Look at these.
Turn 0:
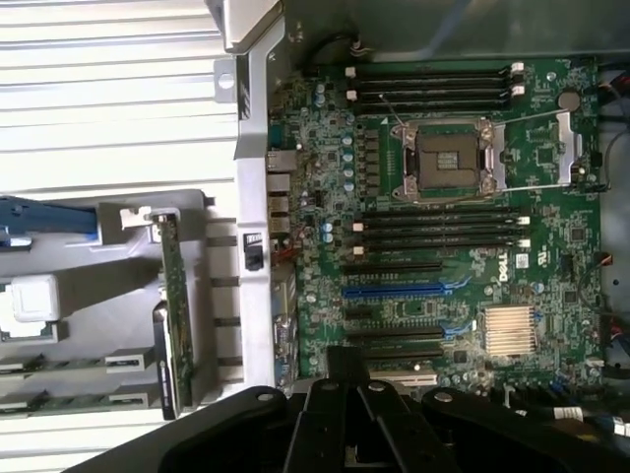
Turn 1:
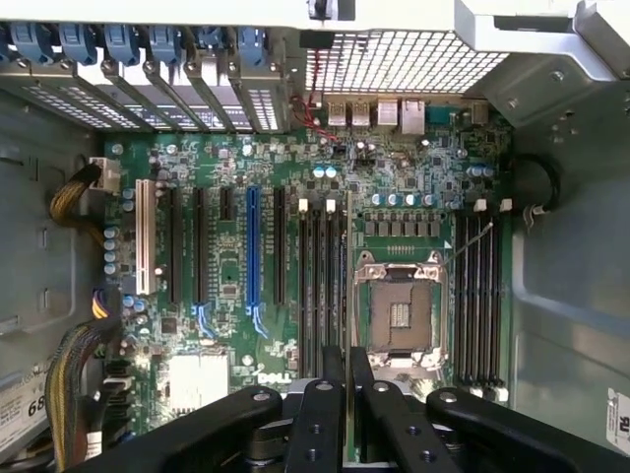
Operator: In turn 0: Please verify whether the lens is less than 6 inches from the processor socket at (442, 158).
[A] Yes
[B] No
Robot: [B]
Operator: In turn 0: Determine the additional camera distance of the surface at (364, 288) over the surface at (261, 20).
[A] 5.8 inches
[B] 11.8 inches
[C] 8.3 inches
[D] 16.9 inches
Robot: [A]
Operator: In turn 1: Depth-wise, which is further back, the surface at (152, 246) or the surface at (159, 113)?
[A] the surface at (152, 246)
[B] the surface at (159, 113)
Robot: [A]
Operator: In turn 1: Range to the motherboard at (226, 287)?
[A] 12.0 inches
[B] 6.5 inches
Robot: [A]
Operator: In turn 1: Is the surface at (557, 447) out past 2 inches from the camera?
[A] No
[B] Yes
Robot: [B]
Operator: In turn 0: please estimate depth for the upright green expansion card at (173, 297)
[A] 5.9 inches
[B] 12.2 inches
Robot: [B]
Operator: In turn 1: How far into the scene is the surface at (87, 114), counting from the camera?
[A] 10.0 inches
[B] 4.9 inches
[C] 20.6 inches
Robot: [A]
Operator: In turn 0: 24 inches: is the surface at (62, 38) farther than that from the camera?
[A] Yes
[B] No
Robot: [B]
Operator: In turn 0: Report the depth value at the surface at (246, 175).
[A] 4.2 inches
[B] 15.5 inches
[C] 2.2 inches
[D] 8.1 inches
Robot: [D]
